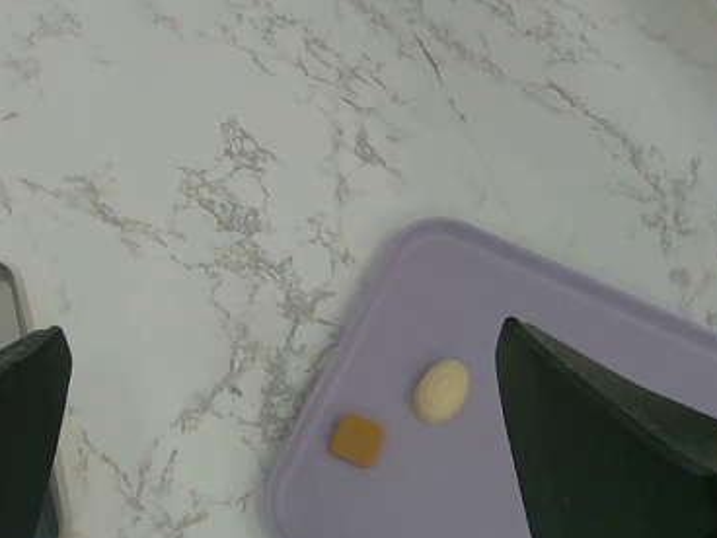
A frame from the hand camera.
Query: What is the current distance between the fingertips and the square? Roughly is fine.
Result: 28 centimeters.
